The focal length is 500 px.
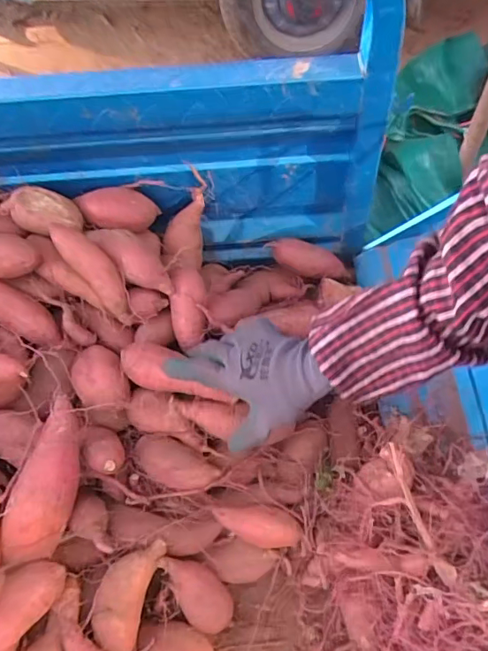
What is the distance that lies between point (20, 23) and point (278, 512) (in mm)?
2260

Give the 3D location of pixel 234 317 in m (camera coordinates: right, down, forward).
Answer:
(-0.008, -0.008, 0.593)

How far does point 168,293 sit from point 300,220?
0.215m

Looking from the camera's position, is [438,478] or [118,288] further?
[118,288]

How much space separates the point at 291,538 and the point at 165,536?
12.6 centimetres

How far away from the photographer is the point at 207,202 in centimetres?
62.9

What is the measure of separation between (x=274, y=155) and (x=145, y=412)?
12.55 inches

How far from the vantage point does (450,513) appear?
1.534ft

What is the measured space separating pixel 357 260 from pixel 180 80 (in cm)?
33.1

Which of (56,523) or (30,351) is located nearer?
(56,523)

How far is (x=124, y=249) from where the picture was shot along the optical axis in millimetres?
556

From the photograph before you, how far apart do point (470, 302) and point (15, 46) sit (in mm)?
2200

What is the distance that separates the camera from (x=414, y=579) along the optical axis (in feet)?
1.442

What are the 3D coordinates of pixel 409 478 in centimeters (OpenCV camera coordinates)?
(16.9, 15.6, 48.9)

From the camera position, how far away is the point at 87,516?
49.7cm

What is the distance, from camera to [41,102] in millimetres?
493

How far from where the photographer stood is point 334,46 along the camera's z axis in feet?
5.985

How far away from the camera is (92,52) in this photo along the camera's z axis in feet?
7.001

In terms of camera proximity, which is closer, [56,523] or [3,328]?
[56,523]

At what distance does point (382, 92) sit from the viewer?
1.591ft

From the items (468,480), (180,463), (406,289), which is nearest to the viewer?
(406,289)

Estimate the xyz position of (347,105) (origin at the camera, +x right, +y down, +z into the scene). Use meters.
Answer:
(0.106, -0.217, 0.502)

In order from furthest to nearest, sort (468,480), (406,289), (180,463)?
(180,463)
(468,480)
(406,289)
